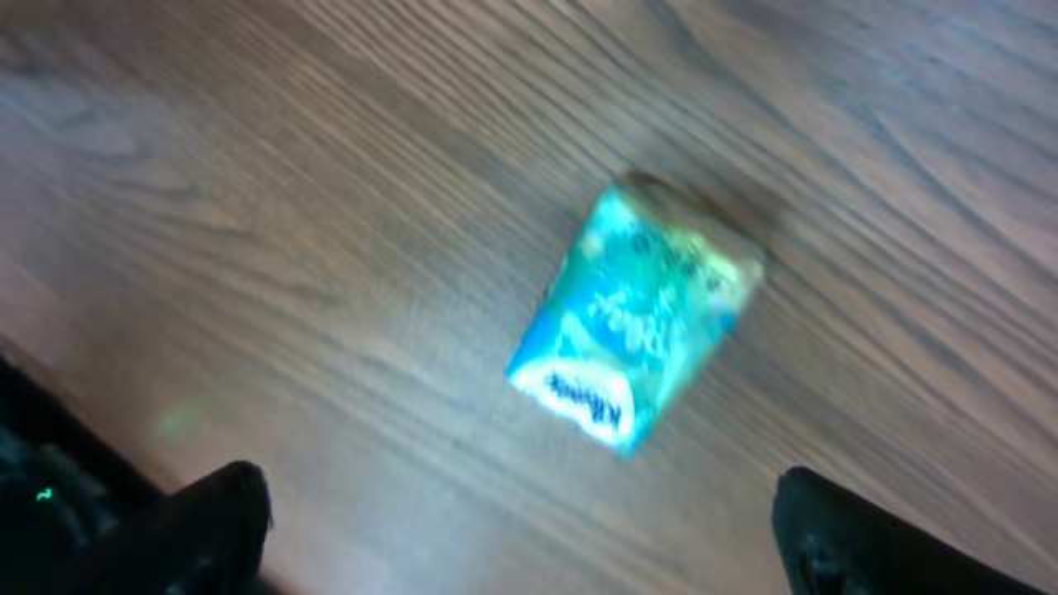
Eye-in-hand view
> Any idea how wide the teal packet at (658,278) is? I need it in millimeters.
48 millimeters.
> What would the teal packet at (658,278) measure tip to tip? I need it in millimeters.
74 millimeters.
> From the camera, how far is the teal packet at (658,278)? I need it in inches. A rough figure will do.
6 inches.
